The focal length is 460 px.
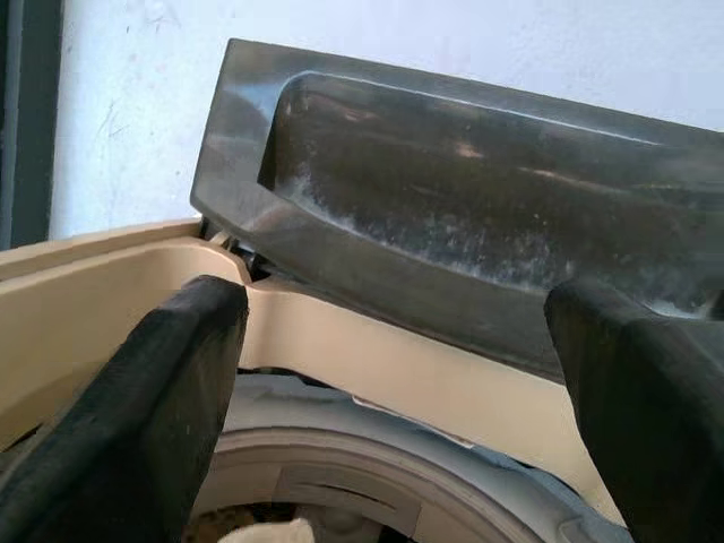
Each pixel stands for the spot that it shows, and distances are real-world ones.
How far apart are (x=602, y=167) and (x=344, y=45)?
289 mm

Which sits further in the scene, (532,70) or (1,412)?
(532,70)

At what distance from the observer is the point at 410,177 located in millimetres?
335

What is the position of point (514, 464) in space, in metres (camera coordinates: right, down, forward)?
(0.120, 0.155, 0.357)

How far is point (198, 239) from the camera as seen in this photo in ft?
1.19

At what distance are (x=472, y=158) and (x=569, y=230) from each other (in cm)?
8.3

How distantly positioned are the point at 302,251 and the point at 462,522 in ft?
0.84

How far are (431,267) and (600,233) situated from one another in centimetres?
11.5

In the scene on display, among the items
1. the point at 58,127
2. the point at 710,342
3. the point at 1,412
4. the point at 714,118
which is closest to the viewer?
the point at 710,342

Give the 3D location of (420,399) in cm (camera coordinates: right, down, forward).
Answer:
(4.5, 10.2, 34.9)

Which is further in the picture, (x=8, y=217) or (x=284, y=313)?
(x=8, y=217)

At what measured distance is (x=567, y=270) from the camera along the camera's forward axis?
12.44 inches

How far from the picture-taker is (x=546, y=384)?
31.6cm

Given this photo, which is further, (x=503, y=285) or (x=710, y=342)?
(x=503, y=285)

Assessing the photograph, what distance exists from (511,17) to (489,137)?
0.18 meters

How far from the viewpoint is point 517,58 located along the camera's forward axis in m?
0.43

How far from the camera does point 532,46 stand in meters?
0.42

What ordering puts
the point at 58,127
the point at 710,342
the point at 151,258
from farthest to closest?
the point at 58,127
the point at 151,258
the point at 710,342

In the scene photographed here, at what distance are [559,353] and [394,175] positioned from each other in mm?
254

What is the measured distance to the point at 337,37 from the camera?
0.46 meters

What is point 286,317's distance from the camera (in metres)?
0.35

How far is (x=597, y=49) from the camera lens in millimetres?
410

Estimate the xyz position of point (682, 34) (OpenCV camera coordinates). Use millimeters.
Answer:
(276, -200, 392)
